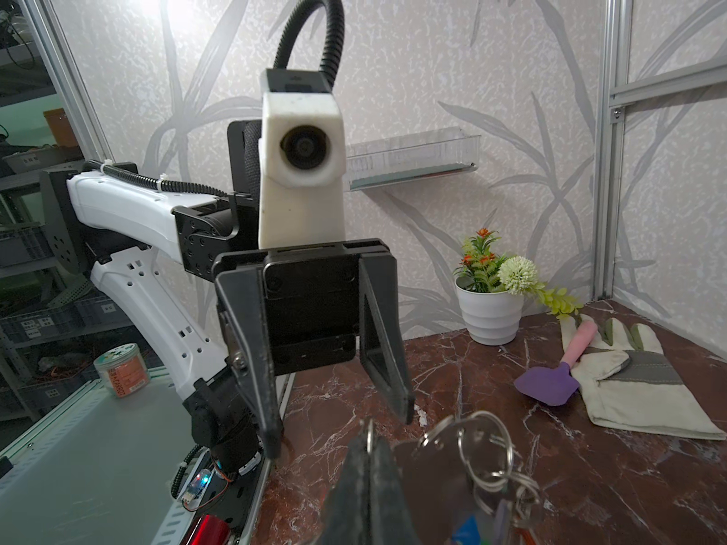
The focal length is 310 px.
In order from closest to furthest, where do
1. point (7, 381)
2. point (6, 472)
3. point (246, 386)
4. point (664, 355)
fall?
point (246, 386) < point (664, 355) < point (6, 472) < point (7, 381)

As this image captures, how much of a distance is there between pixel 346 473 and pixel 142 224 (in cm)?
31.6

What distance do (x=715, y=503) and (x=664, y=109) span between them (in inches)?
21.97

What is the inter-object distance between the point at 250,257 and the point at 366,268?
6.7cm

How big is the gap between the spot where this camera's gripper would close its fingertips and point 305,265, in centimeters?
9.4

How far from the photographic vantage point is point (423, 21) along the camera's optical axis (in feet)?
1.915

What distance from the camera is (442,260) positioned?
723 millimetres

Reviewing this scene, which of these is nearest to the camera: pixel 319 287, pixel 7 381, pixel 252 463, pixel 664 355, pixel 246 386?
pixel 246 386

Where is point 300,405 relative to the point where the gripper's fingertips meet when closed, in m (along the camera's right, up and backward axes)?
(-0.115, -0.177, -0.468)

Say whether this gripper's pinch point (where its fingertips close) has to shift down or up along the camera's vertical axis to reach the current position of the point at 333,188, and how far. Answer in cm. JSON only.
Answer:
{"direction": "up", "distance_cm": 9.2}

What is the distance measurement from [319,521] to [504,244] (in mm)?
618

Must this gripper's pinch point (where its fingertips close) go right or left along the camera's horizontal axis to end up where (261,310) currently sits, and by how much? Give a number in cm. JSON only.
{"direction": "left", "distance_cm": 4.5}

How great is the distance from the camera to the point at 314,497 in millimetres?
396

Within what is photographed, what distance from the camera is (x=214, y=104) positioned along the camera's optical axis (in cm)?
61.5

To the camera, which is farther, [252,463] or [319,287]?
[252,463]

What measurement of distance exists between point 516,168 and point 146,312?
71.4cm

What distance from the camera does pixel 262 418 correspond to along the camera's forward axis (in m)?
0.106

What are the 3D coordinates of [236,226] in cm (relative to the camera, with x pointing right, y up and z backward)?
(-10.4, 3.5, -25.3)

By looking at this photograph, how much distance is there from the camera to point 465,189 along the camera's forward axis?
67.8 cm

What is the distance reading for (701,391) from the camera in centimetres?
42.5

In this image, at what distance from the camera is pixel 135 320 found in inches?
15.21

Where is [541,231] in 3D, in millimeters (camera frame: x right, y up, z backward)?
(410, 88, -707)

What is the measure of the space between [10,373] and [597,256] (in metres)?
3.215

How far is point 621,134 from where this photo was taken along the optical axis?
0.619 m

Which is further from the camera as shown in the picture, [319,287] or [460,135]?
[460,135]

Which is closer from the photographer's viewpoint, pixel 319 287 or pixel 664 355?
pixel 319 287

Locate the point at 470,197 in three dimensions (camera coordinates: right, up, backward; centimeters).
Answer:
(23.7, 15.5, -68.2)
